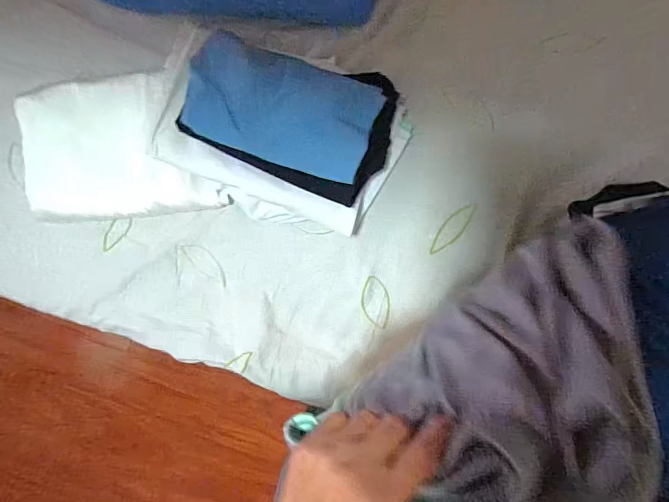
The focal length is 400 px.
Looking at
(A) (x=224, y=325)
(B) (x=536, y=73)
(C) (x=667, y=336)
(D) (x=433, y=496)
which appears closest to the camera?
(D) (x=433, y=496)

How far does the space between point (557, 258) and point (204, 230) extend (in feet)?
1.429

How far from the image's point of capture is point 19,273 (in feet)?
2.083

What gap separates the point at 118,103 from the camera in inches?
20.40

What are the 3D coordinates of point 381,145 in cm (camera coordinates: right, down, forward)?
(5.6, -12.6, 46.7)

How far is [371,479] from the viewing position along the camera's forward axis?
0.694ft

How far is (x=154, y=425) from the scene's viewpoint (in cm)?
106.3

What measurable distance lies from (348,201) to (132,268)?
353 mm

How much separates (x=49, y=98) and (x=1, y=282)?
1.050ft

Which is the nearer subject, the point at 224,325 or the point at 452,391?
the point at 452,391

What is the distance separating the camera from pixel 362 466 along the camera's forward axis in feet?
0.710

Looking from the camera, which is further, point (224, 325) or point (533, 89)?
point (224, 325)

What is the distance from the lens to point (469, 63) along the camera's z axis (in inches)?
19.15

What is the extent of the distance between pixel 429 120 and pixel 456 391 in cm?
35.0

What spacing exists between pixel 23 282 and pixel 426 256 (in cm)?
62.6

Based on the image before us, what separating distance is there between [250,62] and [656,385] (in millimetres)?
556

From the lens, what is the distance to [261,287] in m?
0.561

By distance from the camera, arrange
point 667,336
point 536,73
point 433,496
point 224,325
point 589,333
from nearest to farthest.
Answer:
point 433,496
point 589,333
point 667,336
point 536,73
point 224,325

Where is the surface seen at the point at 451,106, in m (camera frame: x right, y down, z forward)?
(0.149, -0.182, 0.495)

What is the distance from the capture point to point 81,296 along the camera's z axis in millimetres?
617

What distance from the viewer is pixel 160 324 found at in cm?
59.1

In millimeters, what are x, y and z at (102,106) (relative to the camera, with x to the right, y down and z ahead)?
(-306, -191, 522)
